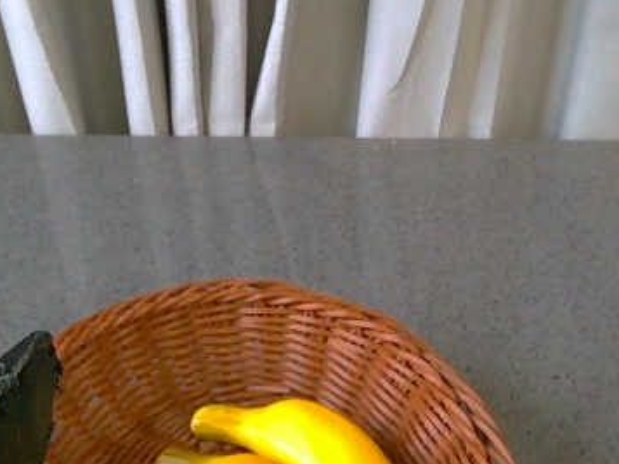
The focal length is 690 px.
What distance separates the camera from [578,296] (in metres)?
0.46

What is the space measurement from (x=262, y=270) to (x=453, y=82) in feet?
0.80

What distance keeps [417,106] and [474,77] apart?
5.4 cm

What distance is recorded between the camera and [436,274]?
48.0 cm

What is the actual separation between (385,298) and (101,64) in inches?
14.17

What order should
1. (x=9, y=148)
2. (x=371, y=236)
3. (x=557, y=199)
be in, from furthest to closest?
(x=9, y=148), (x=557, y=199), (x=371, y=236)

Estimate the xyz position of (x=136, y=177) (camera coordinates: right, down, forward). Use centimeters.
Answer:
(-14.9, -4.7, 58.5)

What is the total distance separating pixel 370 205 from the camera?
0.55m

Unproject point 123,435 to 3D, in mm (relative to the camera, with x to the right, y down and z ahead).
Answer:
(-93, 102, 348)

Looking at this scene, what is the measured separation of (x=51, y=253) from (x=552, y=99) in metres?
0.45

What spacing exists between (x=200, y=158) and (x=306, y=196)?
0.11 m

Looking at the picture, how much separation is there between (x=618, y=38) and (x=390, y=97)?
0.620ft

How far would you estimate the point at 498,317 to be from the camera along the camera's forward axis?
0.45 meters

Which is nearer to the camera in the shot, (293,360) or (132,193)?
(293,360)

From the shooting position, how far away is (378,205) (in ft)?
1.81

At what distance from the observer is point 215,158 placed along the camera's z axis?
0.61 meters

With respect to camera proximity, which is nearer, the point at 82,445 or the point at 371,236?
the point at 82,445

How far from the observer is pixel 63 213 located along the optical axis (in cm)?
54.1

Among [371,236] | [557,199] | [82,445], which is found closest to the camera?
[82,445]

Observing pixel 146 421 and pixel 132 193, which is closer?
pixel 146 421

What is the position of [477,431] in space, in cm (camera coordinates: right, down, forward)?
(6.9, 8.2, 29.1)

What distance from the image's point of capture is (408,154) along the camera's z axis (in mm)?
617

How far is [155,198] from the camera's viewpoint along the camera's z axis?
557 mm
